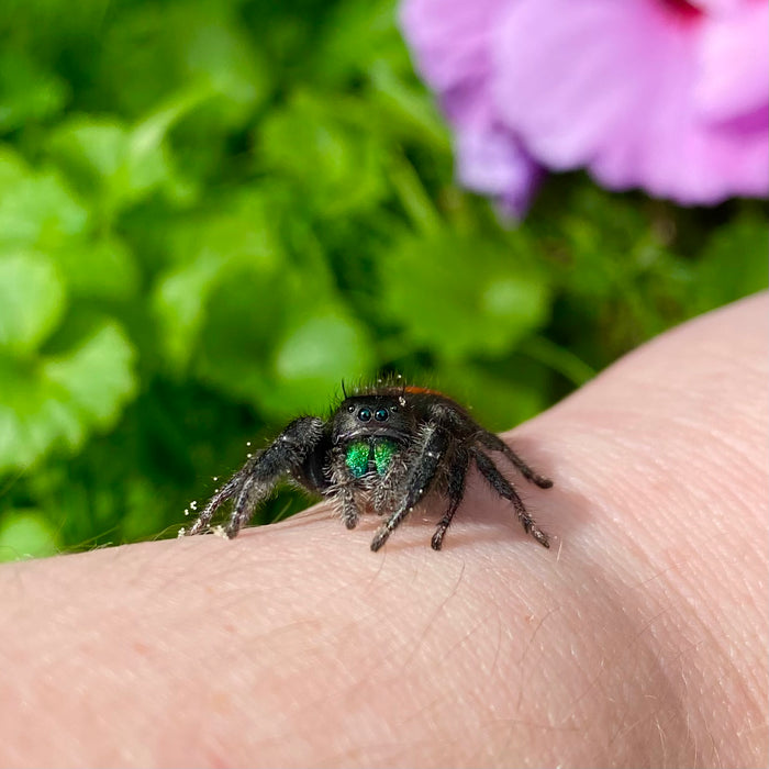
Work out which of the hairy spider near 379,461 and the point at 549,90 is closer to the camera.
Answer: the hairy spider near 379,461
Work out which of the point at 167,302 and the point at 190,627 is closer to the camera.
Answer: the point at 190,627
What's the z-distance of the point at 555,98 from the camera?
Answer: 11.4 centimetres
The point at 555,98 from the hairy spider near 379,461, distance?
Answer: 3.6 centimetres
